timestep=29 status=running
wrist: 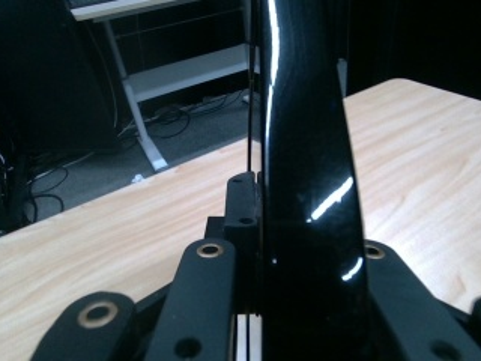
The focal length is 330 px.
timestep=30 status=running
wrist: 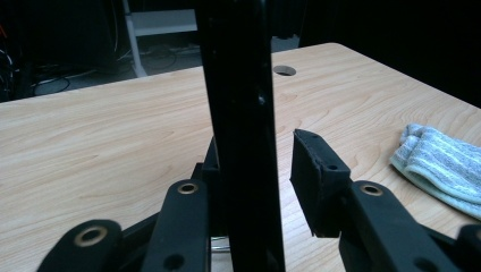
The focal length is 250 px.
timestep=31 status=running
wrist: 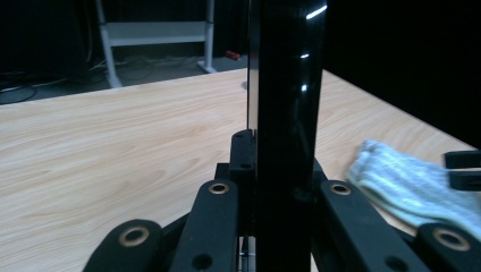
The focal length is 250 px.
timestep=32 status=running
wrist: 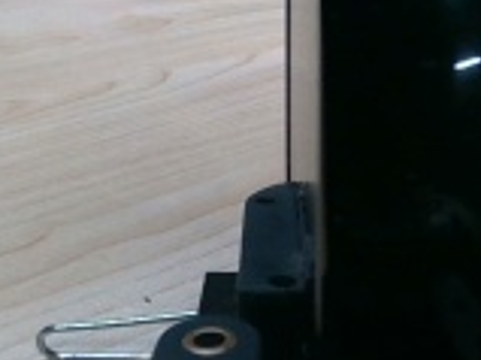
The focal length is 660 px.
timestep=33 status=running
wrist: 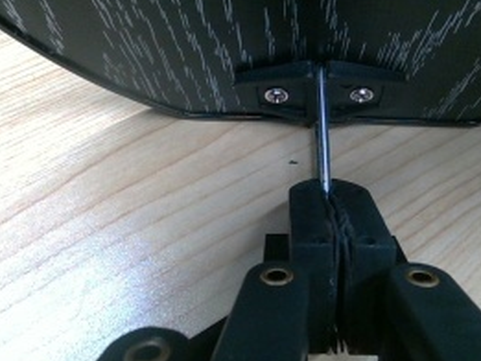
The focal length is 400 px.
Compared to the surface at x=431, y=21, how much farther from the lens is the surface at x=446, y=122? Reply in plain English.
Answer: Something like 0.043 m.
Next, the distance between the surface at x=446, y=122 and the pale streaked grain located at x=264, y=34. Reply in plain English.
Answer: About 0.079 m.
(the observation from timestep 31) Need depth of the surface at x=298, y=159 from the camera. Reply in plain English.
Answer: Close to 0.064 m.
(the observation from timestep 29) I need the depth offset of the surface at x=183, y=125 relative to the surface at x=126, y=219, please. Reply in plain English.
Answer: Around 1.545 m deeper.
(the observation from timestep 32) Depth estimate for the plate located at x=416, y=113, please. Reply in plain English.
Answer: 0.051 m or so.
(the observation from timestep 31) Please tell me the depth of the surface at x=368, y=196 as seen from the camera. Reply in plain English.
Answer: Looks like 0.313 m.
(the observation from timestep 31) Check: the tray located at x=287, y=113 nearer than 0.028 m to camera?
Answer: no
